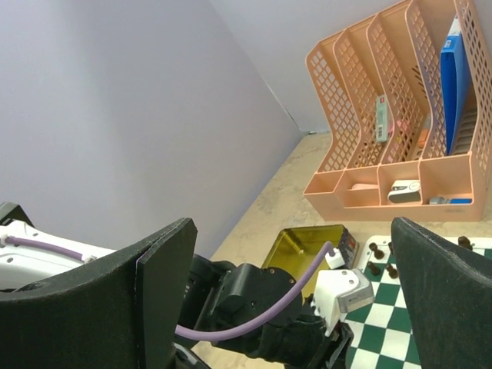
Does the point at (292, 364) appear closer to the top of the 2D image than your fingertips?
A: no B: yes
A: no

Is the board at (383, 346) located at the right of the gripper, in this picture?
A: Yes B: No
A: Yes

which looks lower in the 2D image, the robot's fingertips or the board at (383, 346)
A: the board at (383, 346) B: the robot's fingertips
A: the board at (383, 346)

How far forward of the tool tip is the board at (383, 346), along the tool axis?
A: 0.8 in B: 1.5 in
B: 1.5 in

